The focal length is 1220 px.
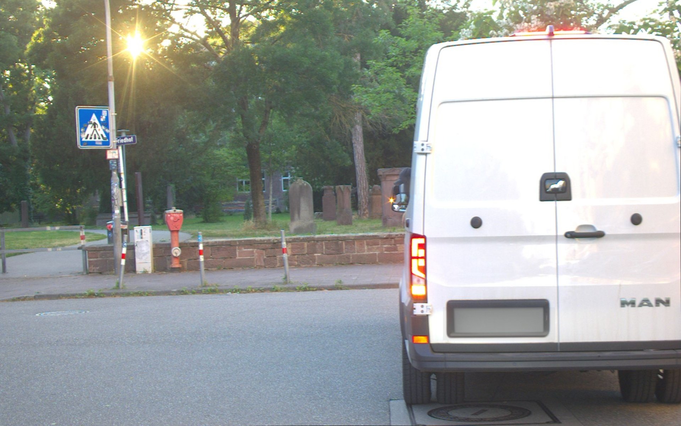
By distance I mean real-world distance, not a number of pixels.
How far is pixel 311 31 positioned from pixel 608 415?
107 feet

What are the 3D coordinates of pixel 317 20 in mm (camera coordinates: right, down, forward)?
(-688, -6208, 40473)

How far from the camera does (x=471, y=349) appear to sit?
25.4 ft

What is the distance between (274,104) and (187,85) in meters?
7.60

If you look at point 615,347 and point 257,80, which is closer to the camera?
point 615,347

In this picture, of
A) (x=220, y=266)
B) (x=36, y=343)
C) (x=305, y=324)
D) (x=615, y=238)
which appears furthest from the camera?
(x=220, y=266)

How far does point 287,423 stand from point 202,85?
110ft

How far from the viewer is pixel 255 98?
44.6 m

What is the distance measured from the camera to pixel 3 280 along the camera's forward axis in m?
24.5

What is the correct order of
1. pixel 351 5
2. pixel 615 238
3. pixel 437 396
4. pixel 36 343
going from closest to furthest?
1. pixel 615 238
2. pixel 437 396
3. pixel 36 343
4. pixel 351 5

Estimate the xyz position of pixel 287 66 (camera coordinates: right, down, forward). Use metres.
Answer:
(-1.63, -4.51, 38.95)

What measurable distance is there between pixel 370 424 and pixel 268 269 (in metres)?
15.9

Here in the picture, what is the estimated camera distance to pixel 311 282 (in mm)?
21578

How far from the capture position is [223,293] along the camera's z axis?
2105 centimetres

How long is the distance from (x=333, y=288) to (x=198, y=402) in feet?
38.3

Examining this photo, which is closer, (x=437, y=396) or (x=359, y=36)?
(x=437, y=396)

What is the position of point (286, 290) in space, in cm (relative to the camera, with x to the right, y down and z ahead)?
(-90, 139, 2097)

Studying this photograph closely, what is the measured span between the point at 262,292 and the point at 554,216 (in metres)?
13.6

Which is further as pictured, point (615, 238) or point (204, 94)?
point (204, 94)

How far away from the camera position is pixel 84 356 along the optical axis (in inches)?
493

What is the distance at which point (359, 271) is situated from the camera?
23.2 m

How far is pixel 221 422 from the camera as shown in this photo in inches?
331

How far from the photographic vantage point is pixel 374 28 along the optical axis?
46151 mm
